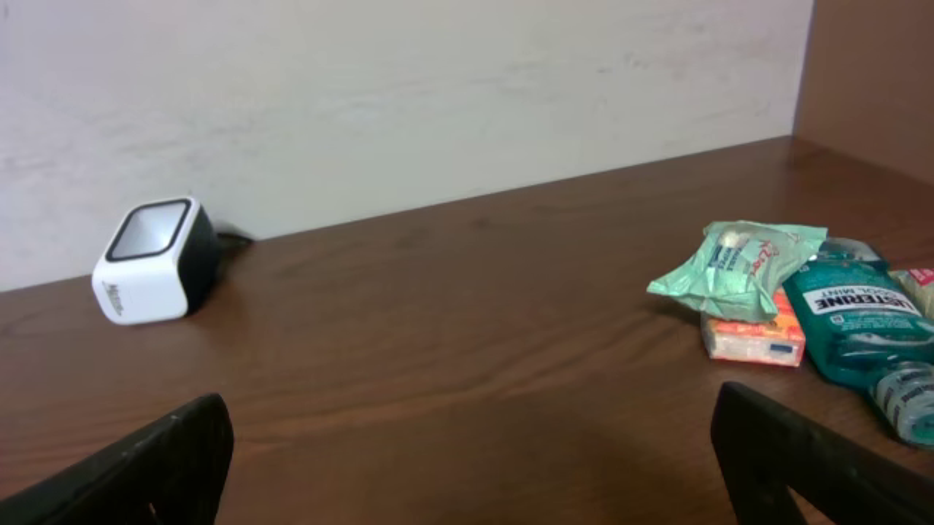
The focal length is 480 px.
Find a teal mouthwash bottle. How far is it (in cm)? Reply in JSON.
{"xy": [867, 328], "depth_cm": 27.8}
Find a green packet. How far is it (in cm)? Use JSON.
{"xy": [750, 254], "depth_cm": 31.5}
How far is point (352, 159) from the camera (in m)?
0.548
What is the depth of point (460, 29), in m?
0.498
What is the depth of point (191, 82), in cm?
48.2
